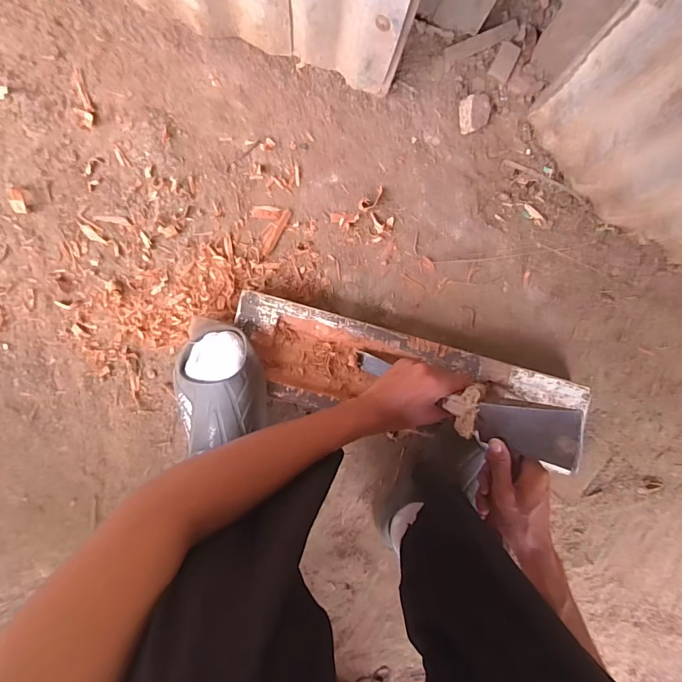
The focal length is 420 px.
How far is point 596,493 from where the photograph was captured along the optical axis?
25.87 inches

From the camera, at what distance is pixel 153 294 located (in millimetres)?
619

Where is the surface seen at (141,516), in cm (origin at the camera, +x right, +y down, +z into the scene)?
(-13.0, 11.5, 27.8)

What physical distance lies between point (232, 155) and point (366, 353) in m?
0.350

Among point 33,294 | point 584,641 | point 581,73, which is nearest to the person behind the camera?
point 584,641

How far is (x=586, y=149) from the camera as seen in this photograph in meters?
0.601

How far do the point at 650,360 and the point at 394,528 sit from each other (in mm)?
499

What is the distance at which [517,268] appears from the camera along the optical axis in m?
0.651

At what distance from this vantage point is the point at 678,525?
2.166ft

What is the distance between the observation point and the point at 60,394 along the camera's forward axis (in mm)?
620

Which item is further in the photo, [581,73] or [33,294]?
[33,294]

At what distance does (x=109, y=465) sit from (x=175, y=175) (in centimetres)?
43.2

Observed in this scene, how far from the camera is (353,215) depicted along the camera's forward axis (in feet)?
2.061

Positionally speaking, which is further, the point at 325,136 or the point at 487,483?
the point at 325,136

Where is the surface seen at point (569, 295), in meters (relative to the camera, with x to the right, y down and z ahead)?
(0.371, -0.074, 0.659)

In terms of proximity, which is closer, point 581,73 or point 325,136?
point 581,73

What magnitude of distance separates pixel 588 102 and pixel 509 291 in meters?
0.268

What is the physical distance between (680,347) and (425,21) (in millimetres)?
650

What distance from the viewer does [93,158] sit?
60.8 cm

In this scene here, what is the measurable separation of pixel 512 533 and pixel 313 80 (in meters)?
0.658

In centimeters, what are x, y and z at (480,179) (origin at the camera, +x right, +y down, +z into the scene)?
(22.4, -25.7, 65.6)

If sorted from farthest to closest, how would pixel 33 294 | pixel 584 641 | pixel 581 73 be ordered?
pixel 33 294 → pixel 581 73 → pixel 584 641

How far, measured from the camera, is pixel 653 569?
0.669 metres
